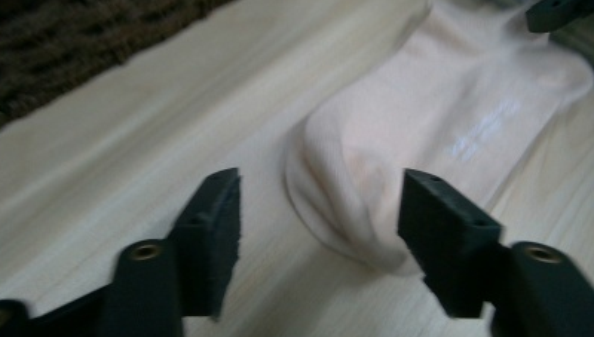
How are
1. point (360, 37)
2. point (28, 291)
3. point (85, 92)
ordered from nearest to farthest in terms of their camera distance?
point (28, 291) < point (85, 92) < point (360, 37)

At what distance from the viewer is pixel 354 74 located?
176 millimetres

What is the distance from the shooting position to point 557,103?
7.20 inches

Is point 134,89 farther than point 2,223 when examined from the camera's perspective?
Yes

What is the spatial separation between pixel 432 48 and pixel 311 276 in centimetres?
14.6

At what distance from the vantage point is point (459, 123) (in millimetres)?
165

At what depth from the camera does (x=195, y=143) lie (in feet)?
0.47

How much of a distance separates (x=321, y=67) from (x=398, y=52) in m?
0.05

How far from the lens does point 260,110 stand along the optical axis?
0.513 ft

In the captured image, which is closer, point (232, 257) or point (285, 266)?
point (232, 257)

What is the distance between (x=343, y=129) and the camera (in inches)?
5.54

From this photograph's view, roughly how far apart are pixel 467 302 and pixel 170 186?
0.365 feet

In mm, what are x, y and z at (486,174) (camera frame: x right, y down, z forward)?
(92, 3, 157)

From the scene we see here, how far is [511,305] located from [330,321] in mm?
70

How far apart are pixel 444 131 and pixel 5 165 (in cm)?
19.4

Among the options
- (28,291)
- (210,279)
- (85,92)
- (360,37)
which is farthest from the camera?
(360,37)

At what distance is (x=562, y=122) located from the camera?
180 mm

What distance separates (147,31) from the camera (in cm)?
15.2

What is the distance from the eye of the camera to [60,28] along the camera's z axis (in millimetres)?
124

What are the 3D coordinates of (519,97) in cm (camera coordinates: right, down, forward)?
(12.2, -3.9, 17.8)

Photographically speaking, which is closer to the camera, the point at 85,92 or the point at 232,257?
the point at 232,257

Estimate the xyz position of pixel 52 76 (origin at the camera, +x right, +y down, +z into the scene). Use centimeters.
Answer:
(-10.2, -3.8, 13.2)

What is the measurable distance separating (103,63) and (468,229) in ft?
0.52
